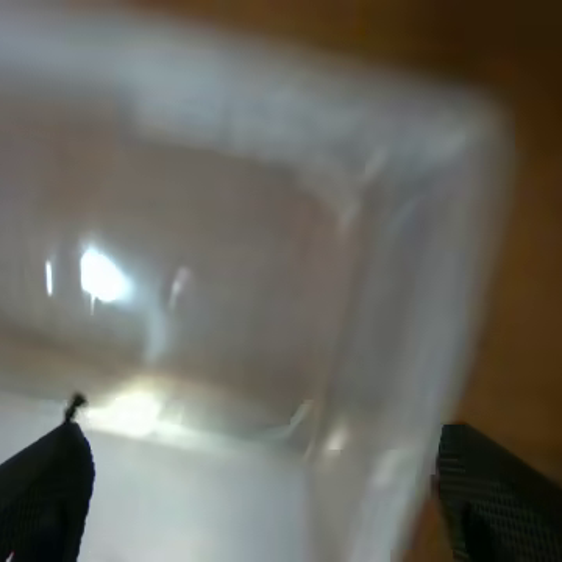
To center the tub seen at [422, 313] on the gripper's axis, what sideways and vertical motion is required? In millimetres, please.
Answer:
right by 80 millimetres, then down by 50 millimetres
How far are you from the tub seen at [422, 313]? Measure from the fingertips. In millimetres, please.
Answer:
179 millimetres
